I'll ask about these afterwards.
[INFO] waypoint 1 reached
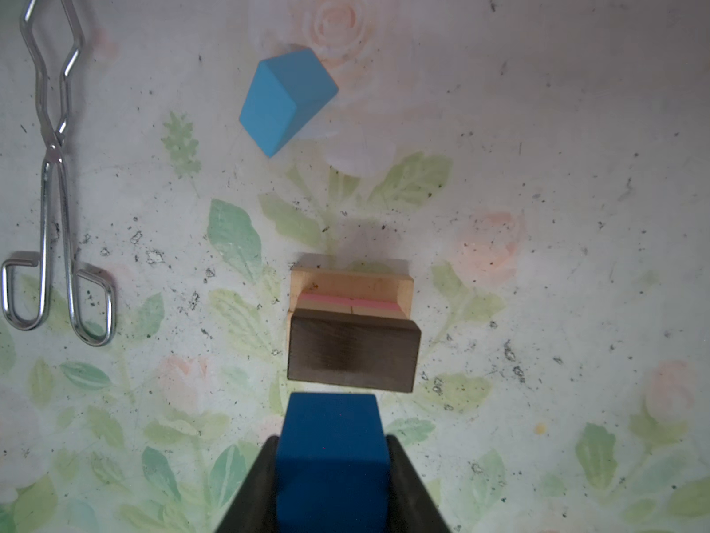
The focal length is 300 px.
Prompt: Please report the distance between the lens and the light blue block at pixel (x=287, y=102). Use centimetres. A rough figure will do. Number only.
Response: 15

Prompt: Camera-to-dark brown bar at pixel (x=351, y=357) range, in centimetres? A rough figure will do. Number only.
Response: 14

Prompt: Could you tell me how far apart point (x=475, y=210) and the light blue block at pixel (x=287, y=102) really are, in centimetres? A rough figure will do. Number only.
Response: 12

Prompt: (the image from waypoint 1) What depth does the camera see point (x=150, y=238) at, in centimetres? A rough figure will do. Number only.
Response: 19

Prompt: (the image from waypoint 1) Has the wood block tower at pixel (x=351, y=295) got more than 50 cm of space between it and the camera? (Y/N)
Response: N.

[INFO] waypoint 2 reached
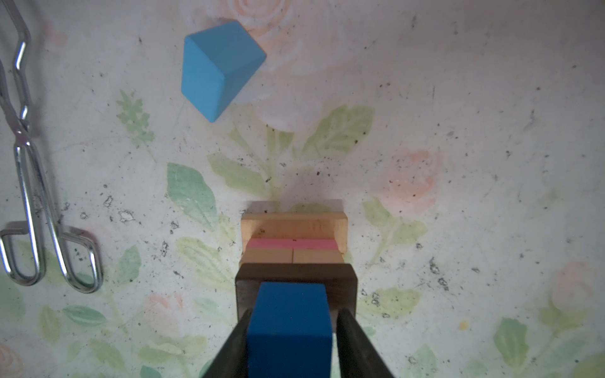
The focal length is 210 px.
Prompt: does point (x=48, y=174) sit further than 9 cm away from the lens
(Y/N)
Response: Y.

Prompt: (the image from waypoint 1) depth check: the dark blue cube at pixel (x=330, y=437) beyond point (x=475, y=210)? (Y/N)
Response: N.

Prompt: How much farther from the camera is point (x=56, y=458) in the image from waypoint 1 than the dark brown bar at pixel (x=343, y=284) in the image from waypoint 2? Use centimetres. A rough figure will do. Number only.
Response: 10

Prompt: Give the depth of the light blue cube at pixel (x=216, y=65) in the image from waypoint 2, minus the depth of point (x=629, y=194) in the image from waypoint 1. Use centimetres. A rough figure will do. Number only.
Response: -8

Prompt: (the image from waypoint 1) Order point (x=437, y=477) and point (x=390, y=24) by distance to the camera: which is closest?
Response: point (x=390, y=24)

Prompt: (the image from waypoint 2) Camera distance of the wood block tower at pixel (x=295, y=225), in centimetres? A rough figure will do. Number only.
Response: 15

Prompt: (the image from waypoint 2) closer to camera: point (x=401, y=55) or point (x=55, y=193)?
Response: point (x=401, y=55)

